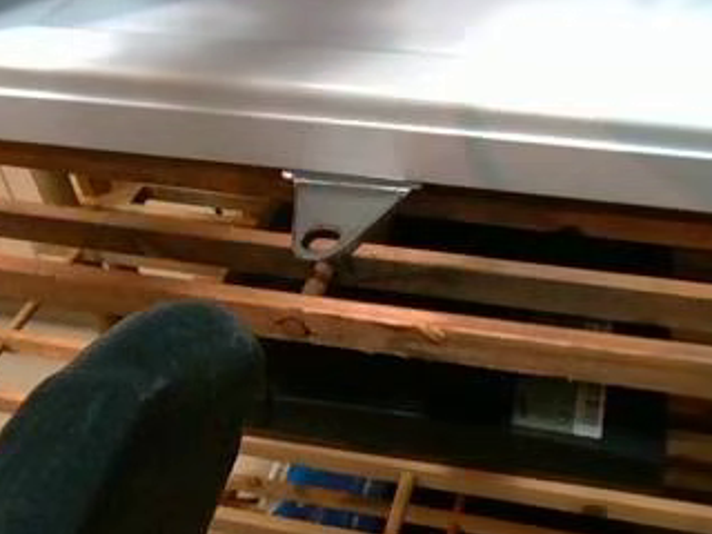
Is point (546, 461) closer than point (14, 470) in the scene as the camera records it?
No

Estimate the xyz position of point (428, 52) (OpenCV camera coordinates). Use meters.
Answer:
(0.026, -0.076, 0.317)

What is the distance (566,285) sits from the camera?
288 mm

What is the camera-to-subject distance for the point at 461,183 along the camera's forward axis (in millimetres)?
308

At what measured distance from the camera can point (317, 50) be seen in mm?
329

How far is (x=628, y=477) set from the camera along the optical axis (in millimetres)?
372

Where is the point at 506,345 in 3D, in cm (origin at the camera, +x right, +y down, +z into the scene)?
(4.7, 2.4, 27.4)

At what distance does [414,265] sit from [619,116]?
82mm

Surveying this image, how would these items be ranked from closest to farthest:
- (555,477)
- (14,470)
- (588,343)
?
(14,470)
(588,343)
(555,477)

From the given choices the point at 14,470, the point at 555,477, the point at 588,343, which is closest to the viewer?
the point at 14,470

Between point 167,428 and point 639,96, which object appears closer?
point 167,428

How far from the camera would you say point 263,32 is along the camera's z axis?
1.127 feet

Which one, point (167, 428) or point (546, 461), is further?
point (546, 461)

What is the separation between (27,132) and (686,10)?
0.829 ft

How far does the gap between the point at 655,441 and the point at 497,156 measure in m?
0.151

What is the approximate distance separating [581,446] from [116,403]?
0.323 m

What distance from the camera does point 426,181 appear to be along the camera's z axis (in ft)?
1.025

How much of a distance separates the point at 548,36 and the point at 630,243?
0.079 metres

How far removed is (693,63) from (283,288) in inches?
6.27

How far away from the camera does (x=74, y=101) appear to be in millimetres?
344

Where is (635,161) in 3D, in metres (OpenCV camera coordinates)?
(0.090, -0.034, 0.280)

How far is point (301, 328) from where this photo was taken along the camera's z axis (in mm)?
296

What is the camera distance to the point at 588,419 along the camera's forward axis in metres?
0.372
